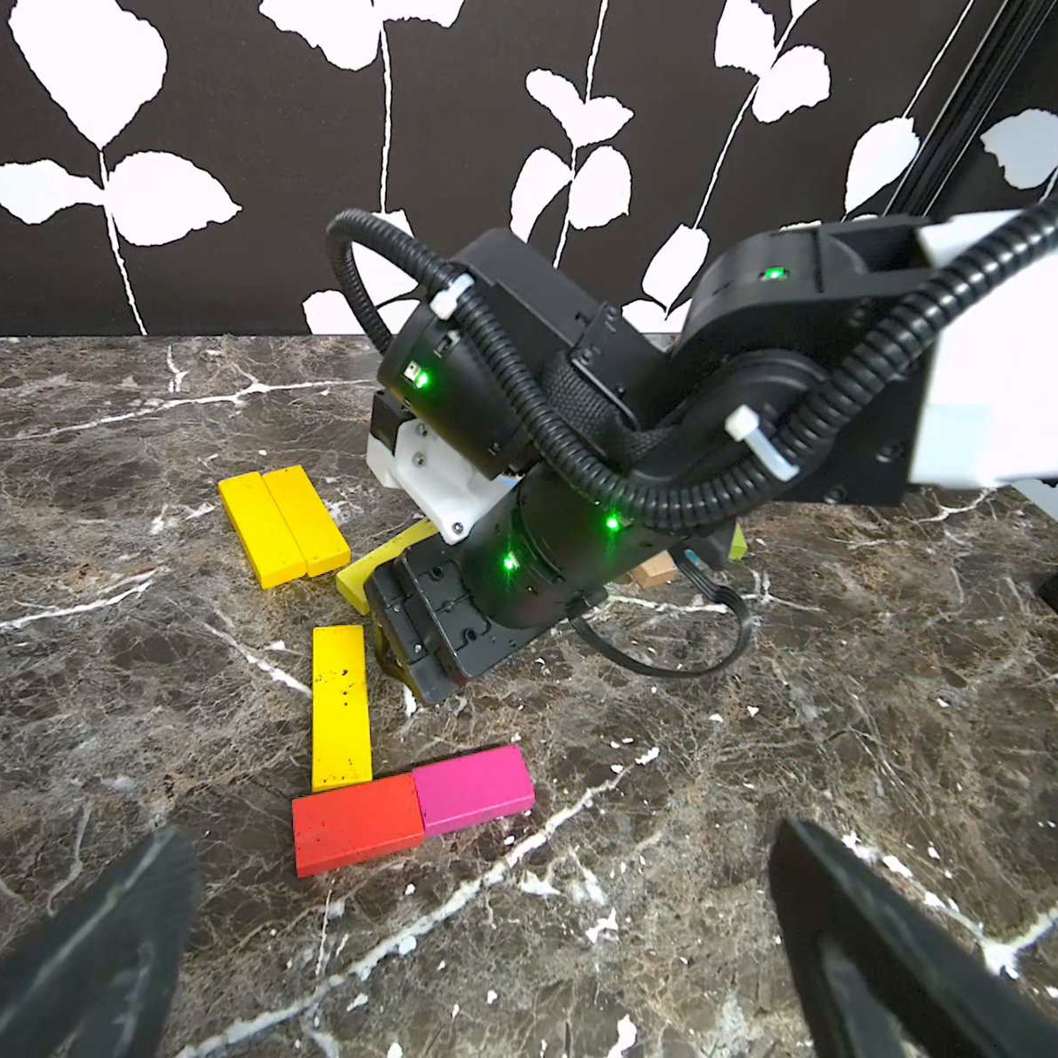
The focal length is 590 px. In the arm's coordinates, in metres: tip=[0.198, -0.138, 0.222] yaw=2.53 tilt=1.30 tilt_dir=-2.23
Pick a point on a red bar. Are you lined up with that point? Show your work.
Red bar: pixel (356, 824)
Going straight down, the gripper lands: below the image
Gap right in the image ≈ -0.023 m
Gap up in the image ≈ 0.079 m
Image right, in the arm's axes = (cos(yaw), sin(yaw)) = (cos(2.53), sin(2.53)) = (-0.819, 0.574)
Image up, in the arm's axes = (-sin(yaw), cos(yaw)) = (-0.574, -0.819)
Move = gap right × image right + gap up × image up = -0.023 × (-0.819, 0.574) + 0.079 × (-0.574, -0.819) = (-0.027, -0.078) m
Goal = tip + move = (0.198, -0.138) + (-0.027, -0.078) = (0.171, -0.216) m
Distance to move = √((-0.027)² + (-0.078)²) = 0.083 m
Lined up (within 0.02 m)? 0.083 ≥ 0.02, so no
